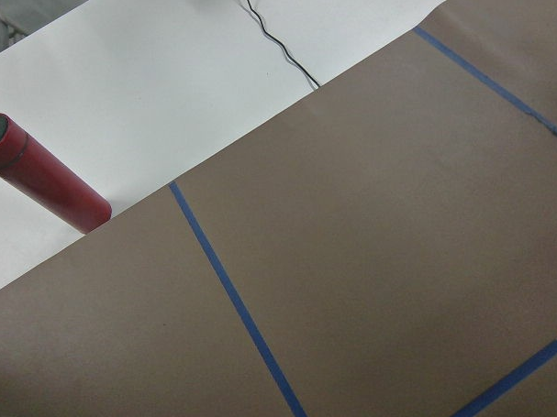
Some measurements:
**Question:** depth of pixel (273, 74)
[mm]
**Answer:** 764

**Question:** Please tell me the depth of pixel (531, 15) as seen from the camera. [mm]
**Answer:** 567

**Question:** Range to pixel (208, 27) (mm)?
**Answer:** 860

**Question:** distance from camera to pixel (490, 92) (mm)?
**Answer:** 525

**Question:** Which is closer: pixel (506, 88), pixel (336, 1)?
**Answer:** pixel (506, 88)

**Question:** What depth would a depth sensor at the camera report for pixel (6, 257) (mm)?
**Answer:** 705

